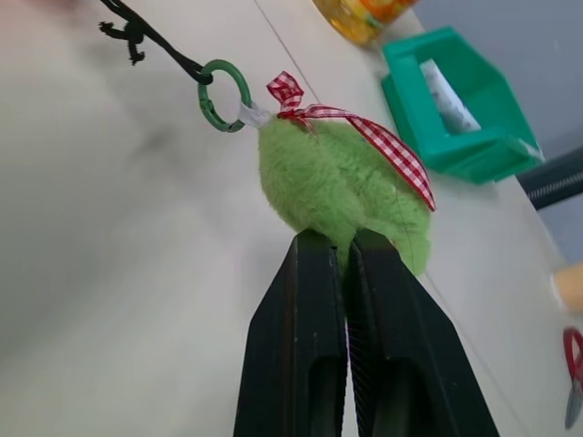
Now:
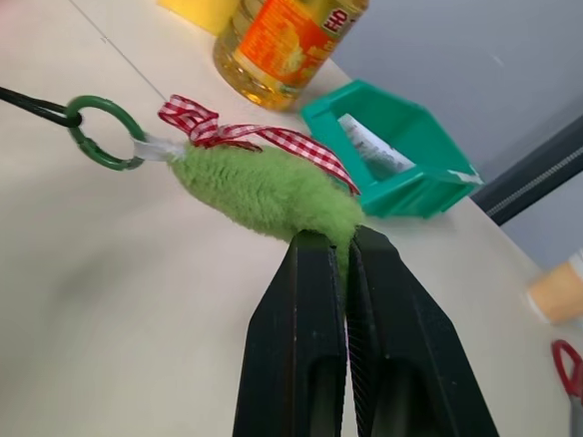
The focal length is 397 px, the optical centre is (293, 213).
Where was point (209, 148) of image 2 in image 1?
moved
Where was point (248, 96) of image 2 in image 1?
[332, 22]
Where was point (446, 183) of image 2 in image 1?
[513, 151]
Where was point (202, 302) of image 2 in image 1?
hidden
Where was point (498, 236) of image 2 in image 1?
[534, 220]
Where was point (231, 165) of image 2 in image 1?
moved
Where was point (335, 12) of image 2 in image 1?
out of view
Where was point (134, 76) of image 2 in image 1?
out of view
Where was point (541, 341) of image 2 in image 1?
[555, 327]
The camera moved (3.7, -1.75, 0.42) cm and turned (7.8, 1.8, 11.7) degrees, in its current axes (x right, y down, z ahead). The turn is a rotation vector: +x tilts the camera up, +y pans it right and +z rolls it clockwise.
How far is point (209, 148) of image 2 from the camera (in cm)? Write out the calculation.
Same point in image 1: it moved, so can't triangulate
Estimated depth ≈ 11.3 cm
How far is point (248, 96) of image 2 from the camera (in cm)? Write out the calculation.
Same point in image 1: (332, 22)
Lens distortion: small
Without the rotation = (332, 22) rotated by (-7.8, -1.8, -11.7) degrees = (286, 82)
Disparity in x = 286 - 248 = 38 px
Pixels from centre = 286 - 293 = -7 px
Depth = (focal length * move right - pixels from centre * move ahead) / disparity = (397 * 3.7 - (-7) * 0.42) / 38 = (1468.9 - (-2.94)) / 38 = 1471.84 / 38 = 38.7 cm
